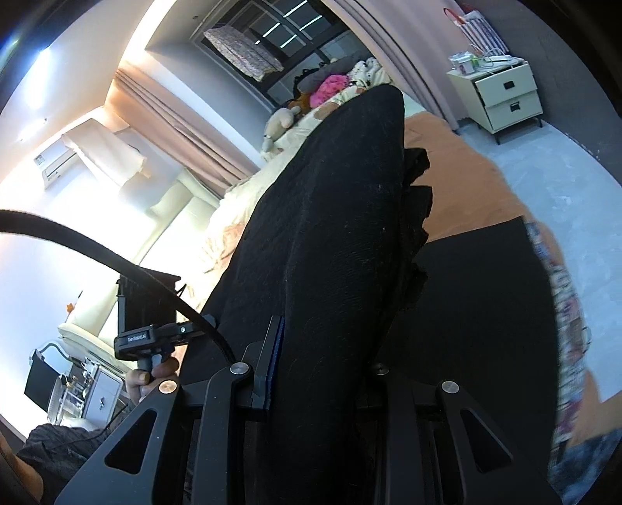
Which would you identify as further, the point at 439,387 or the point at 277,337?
the point at 277,337

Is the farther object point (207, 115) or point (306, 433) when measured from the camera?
point (207, 115)

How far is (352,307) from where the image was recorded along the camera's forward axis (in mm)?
77

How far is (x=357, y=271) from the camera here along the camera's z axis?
78 mm

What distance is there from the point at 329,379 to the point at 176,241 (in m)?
1.828

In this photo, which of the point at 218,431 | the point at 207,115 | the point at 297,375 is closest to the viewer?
the point at 218,431

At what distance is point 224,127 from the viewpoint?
5.093ft

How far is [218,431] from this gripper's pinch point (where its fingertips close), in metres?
0.084

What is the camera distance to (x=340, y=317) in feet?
0.252

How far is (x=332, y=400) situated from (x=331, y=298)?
0.034 m

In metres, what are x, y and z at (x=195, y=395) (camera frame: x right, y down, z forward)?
(-0.039, 0.049, 0.069)

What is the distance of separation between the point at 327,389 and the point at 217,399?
0.036m

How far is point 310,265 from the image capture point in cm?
8.4

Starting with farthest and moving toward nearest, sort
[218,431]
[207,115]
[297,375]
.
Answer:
[207,115]
[297,375]
[218,431]

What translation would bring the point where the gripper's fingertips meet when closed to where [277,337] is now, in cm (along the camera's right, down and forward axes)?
(-1.3, -0.4, -3.6)

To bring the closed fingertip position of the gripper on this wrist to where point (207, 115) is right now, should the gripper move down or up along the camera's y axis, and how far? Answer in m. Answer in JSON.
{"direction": "up", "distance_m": 1.111}

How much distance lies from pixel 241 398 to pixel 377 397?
46 millimetres

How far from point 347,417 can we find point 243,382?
3.7 centimetres

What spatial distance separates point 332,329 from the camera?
0.077 m

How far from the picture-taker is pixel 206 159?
1688 mm

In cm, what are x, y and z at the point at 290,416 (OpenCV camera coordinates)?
(-0.5, 5.4, 7.0)

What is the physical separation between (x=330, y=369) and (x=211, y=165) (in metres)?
1.973

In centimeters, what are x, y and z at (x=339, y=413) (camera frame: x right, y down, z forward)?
(1.1, 5.1, 6.7)

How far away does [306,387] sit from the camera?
0.073 m

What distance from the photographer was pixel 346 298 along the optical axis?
77 mm

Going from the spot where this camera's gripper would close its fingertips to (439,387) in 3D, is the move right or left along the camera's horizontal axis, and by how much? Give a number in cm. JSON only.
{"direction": "right", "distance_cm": 4.5}

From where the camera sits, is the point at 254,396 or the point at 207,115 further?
the point at 207,115
